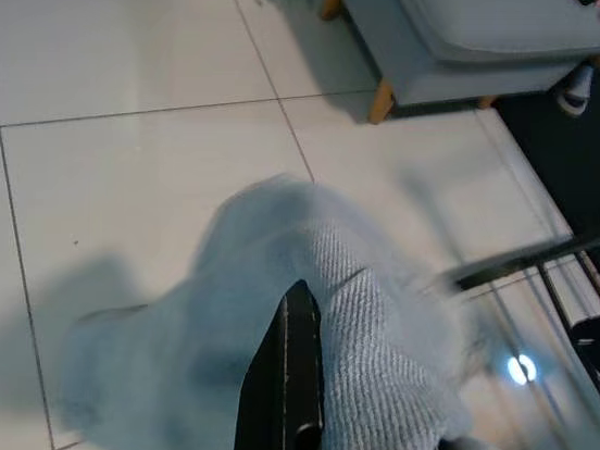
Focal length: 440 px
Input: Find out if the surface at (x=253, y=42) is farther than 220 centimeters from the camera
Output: No
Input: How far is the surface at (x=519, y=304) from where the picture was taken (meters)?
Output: 1.037 meters
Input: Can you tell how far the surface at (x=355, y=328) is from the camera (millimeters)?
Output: 78 millimeters
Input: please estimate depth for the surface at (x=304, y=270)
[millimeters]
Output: 106 millimeters
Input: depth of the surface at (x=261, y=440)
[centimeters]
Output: 6.6 centimeters
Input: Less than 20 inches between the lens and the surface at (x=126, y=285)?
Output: No
